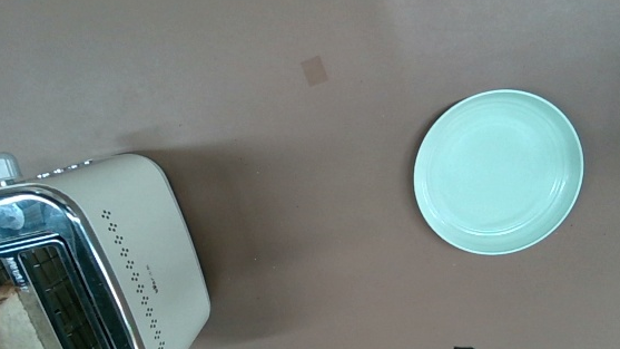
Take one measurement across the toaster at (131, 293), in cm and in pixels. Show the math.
Physical size ≈ 19.2 cm
Edge pixels: (33, 293), (206, 293)
Size in the image = 206 − 33 = 173 px
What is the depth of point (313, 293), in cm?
58.1
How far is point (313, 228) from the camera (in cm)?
55.6
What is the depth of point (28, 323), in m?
0.387
